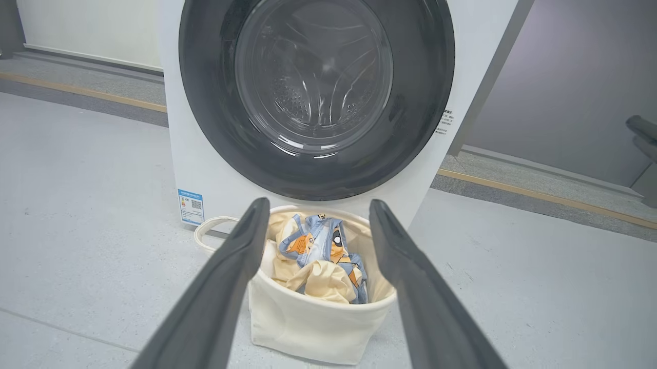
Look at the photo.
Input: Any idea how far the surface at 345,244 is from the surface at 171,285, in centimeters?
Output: 41.9
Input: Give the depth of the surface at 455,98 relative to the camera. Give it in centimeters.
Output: 46.8
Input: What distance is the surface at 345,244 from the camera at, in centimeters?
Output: 59.4
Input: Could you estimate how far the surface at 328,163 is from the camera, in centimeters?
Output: 54.1
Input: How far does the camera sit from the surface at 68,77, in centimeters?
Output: 127.1
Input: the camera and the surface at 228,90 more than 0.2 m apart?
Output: yes
